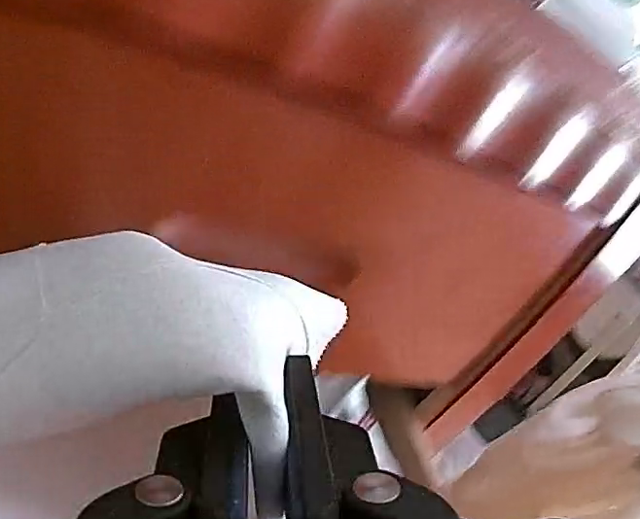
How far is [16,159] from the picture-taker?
7.19 inches

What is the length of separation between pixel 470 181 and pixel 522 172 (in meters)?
0.028

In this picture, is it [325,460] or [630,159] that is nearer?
[325,460]

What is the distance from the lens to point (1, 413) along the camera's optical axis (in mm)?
91

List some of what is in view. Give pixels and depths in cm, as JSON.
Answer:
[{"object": "white garment", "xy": [83, 330], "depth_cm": 9.0}]

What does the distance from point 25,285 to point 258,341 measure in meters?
0.041

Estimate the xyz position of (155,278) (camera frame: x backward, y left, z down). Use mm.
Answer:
(-95, 27, 3)

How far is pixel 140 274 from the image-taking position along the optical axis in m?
0.096

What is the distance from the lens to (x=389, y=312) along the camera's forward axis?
30.8 cm

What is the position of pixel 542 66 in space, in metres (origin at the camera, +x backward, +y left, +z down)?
(-0.187, -0.077, -0.064)

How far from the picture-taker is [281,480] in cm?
9.5

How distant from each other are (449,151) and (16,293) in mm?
187

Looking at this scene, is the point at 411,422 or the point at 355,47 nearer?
the point at 355,47

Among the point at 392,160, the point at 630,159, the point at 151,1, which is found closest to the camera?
the point at 151,1

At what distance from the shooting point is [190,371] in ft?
0.292

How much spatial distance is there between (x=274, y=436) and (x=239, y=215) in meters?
0.150

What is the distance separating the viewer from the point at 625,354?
753 mm

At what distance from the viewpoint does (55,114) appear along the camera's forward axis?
0.580 ft
